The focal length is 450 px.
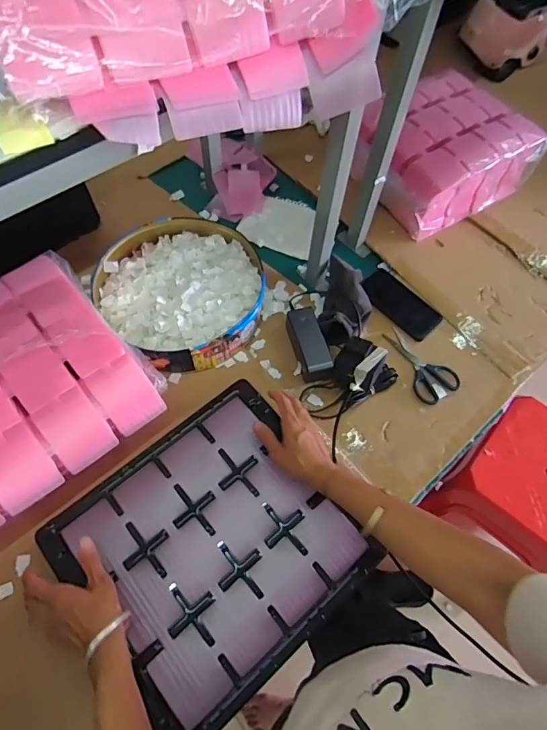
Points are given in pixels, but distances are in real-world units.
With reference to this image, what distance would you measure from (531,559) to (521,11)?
982mm

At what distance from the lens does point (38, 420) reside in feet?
1.989

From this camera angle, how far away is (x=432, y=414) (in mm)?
783

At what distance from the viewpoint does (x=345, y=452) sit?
749 mm

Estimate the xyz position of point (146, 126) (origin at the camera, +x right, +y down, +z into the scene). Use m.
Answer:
(-0.115, -0.218, 0.408)

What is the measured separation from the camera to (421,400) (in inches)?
31.39

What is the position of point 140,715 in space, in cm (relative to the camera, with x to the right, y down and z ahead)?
(-13.3, 35.1, 44.9)

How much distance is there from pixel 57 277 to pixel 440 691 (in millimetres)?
702

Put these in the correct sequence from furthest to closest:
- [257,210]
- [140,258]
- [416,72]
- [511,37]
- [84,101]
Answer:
1. [511,37]
2. [257,210]
3. [140,258]
4. [416,72]
5. [84,101]

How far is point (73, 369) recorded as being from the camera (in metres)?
0.635

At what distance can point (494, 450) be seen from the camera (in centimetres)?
100.7

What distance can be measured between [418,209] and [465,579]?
69.6 cm

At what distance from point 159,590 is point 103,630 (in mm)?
98

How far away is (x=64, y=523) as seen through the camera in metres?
0.623

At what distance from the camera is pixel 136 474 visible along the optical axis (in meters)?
0.655

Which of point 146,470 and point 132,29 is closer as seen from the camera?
point 132,29

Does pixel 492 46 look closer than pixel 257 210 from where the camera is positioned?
No

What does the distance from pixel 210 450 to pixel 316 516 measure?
0.183 meters

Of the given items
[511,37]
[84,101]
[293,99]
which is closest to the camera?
[84,101]

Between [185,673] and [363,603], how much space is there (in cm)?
26.8

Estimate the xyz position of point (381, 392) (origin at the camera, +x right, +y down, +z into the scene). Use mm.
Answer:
(192, 48, 797)

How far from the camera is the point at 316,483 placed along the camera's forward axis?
58.0 centimetres

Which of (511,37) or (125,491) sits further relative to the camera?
(511,37)
